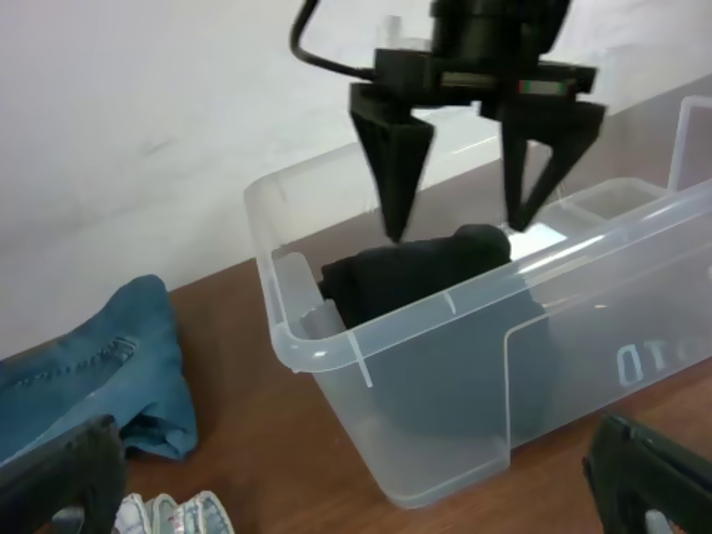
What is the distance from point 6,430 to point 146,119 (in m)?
0.33

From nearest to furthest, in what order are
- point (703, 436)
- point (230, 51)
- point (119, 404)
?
point (703, 436), point (119, 404), point (230, 51)

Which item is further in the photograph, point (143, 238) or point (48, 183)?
point (143, 238)

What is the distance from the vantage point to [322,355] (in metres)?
0.21

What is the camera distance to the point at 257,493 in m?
0.31

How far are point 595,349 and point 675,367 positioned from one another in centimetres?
6.6

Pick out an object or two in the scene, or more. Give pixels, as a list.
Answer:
- black garment (419, 267)

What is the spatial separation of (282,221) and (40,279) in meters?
0.34

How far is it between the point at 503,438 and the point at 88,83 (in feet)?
1.71

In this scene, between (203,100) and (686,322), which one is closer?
(686,322)

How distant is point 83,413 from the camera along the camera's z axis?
1.111 ft

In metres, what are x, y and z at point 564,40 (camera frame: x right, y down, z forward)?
(0.277, -0.300, 0.633)

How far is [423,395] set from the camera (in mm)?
240

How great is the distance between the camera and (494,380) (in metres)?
0.25

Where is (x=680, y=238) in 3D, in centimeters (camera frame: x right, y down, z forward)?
(16.9, -1.5, 24.7)

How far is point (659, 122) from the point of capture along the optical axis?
43.2 cm

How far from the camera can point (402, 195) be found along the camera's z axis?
0.843 ft

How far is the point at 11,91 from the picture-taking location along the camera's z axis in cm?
48.9
